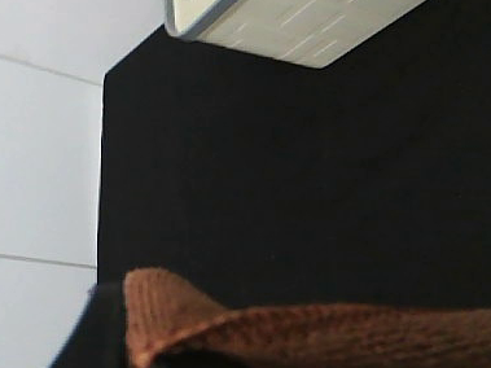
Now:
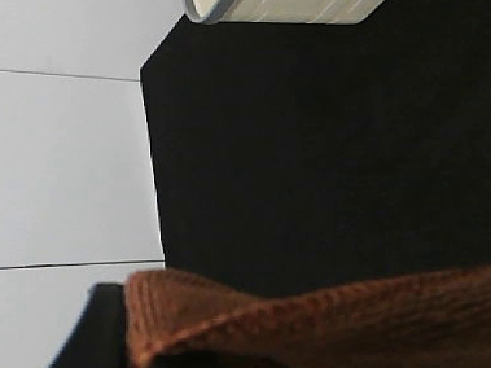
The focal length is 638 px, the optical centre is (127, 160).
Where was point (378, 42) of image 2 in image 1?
[338, 89]
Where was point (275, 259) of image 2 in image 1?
[204, 281]
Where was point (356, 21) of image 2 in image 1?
[320, 66]
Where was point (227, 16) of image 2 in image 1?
[203, 36]
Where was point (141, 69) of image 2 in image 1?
[106, 74]
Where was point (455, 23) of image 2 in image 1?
[411, 85]
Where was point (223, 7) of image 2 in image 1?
[202, 26]
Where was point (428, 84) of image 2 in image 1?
[377, 137]
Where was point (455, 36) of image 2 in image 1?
[409, 97]
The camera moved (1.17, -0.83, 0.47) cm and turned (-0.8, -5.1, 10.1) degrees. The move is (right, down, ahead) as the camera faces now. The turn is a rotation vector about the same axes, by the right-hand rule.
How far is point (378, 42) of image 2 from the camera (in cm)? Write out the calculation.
Match in image 1: (338, 89)
Lens distortion: small
Without the rotation = (338, 89) rotated by (0.8, 5.1, -10.1) degrees = (386, 35)
Disparity in x = 386 − 378 = 8 px, too small to triangulate
Depth by eye ≈ 74.2 cm
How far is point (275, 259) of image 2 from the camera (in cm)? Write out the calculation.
Match in image 1: (204, 281)
Lens distortion: small
Without the rotation = (204, 281) rotated by (0.8, 5.1, -10.1) degrees = (282, 253)
Disparity in x = 282 − 275 = 7 px, too small to triangulate
Depth by eye ≈ 92.2 cm
